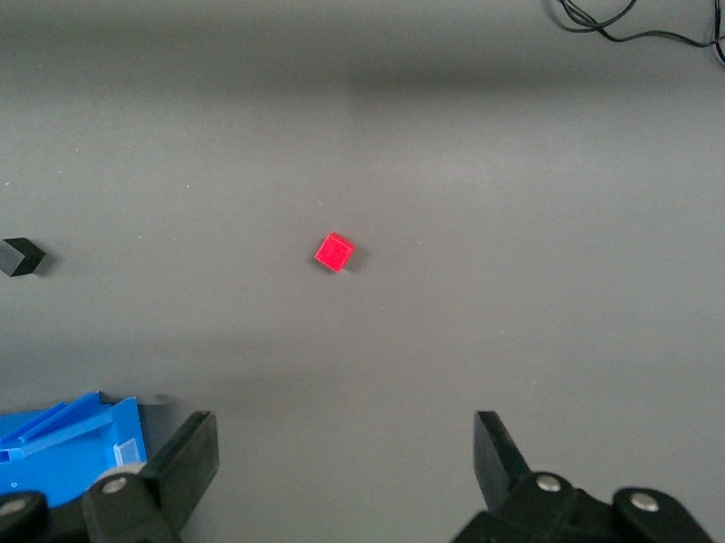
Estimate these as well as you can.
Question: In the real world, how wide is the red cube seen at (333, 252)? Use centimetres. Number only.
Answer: 4

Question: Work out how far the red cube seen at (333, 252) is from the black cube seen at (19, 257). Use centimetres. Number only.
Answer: 40

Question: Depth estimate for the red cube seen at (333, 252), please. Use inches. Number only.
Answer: 22

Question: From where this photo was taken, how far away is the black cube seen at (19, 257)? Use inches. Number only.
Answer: 22

